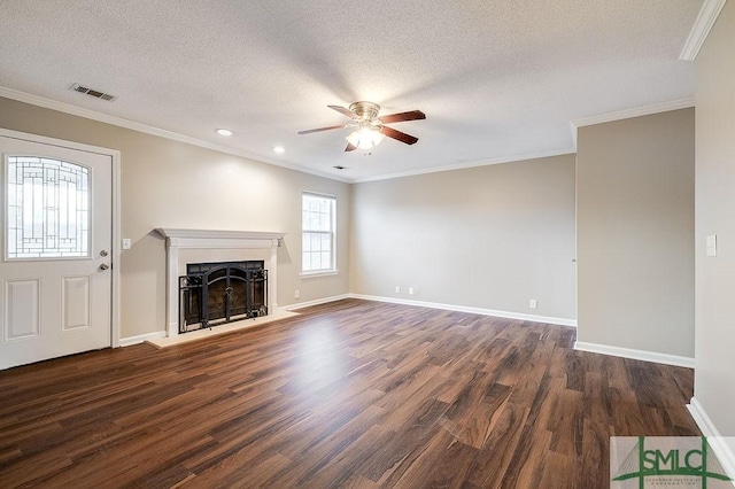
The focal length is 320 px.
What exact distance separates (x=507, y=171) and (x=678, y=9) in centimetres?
337

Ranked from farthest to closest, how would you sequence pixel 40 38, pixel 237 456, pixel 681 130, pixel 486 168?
pixel 486 168 > pixel 681 130 > pixel 40 38 > pixel 237 456

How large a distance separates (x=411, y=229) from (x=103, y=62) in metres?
4.88

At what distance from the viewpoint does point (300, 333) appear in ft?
13.9

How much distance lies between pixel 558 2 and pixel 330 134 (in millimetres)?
2761

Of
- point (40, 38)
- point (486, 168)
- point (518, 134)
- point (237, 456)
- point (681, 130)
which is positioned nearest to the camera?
point (237, 456)

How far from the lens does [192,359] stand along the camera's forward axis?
3305 millimetres

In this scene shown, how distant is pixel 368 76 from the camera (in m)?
2.66

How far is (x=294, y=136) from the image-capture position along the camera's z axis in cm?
421

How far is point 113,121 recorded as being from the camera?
3641 millimetres

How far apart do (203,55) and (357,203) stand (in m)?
4.74

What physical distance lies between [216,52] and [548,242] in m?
4.81

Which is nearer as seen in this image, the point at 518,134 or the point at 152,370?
the point at 152,370

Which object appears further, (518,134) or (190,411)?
(518,134)

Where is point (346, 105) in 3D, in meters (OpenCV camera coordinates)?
(-0.21, -1.39, 3.22)

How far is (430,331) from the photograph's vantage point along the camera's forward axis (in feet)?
14.4

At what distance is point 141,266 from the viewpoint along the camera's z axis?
12.9ft

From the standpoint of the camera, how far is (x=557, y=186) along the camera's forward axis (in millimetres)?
4816

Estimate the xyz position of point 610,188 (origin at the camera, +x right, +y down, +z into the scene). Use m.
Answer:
(2.61, -0.60, 3.48)

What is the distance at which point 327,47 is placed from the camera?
229cm

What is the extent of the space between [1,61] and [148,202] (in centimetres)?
173

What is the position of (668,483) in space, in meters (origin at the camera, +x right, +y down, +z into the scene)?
(1.51, 1.20, 1.62)

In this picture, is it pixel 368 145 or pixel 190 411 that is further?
pixel 368 145
